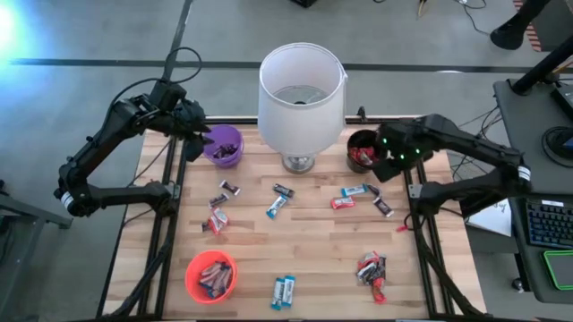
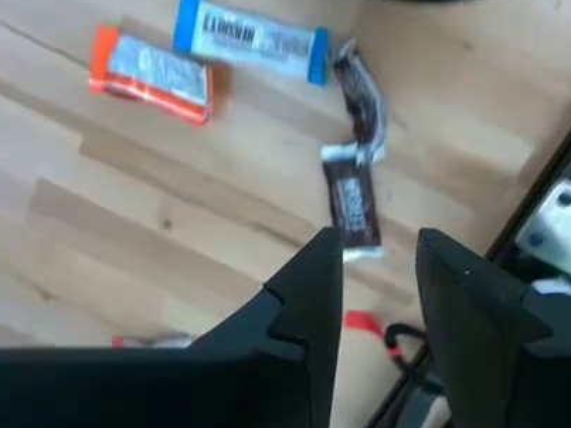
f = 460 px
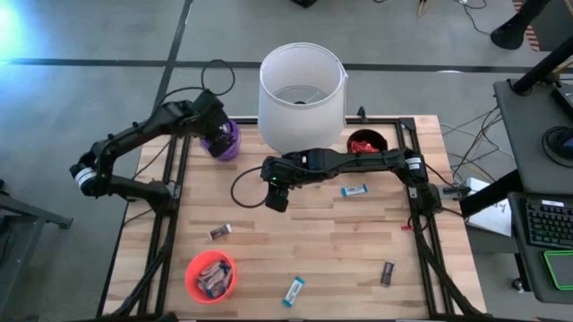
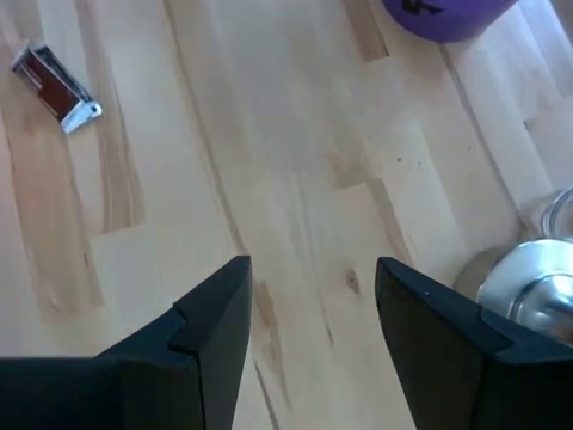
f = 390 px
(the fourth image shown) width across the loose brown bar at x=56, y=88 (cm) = 2.8
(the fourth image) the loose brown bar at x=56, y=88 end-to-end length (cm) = 7.4
